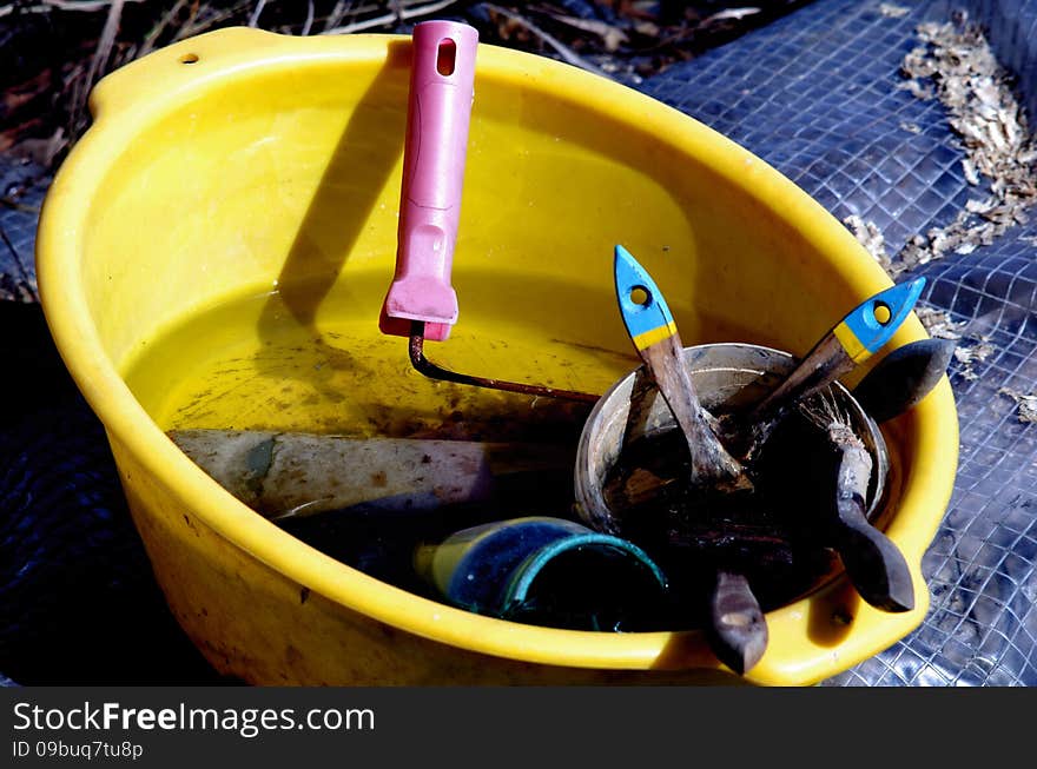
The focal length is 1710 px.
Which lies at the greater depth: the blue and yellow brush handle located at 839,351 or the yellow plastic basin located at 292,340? The yellow plastic basin
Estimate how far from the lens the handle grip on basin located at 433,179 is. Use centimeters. 80.1 cm
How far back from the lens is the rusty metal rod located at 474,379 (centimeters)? 85.2 cm
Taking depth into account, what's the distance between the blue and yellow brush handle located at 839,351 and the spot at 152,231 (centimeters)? 33.6 cm
